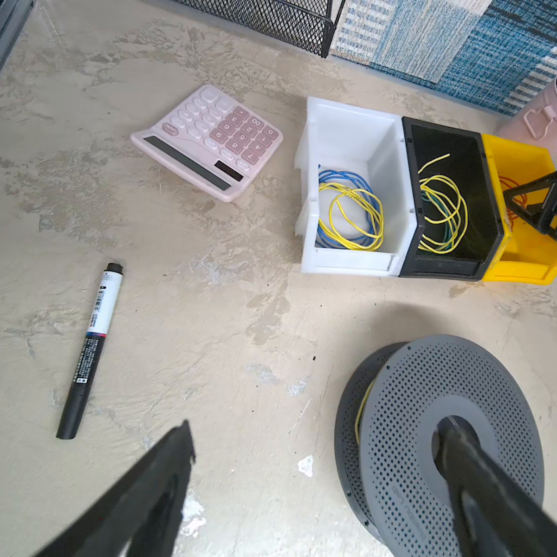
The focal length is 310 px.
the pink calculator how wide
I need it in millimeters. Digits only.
120
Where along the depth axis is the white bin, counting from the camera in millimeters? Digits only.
395
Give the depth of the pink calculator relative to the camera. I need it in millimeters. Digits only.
367
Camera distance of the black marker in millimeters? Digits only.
301
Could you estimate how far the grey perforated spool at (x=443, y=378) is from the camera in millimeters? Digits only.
309
